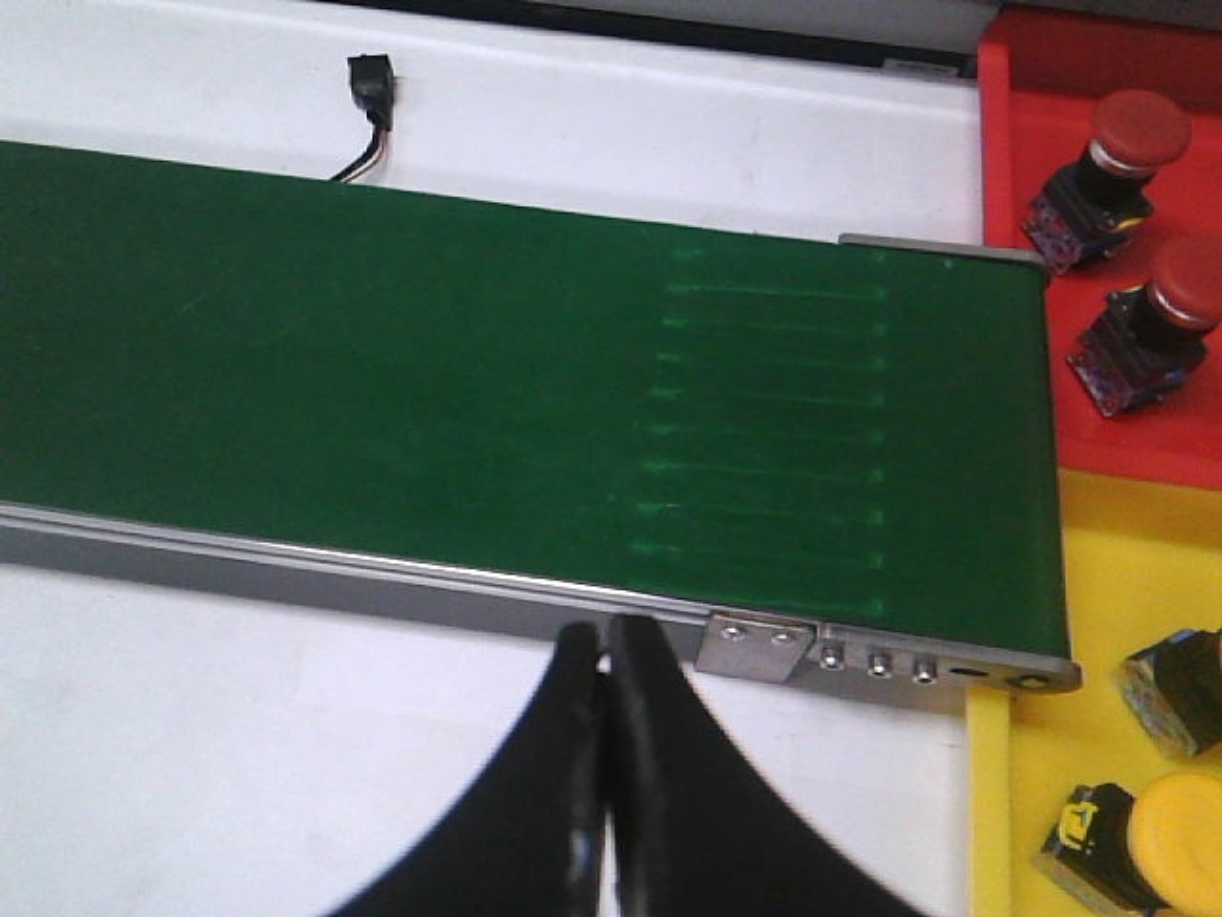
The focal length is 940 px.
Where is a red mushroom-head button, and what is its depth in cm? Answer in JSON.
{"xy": [1142, 128], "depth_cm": 36.9}
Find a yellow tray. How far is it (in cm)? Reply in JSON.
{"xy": [1142, 543], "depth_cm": 37.2}
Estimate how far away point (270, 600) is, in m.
0.36
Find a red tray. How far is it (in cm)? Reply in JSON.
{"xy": [1051, 65], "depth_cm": 46.9}
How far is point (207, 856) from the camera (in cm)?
32.4
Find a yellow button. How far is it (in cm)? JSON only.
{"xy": [1177, 812], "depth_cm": 25.8}
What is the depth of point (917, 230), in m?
0.45
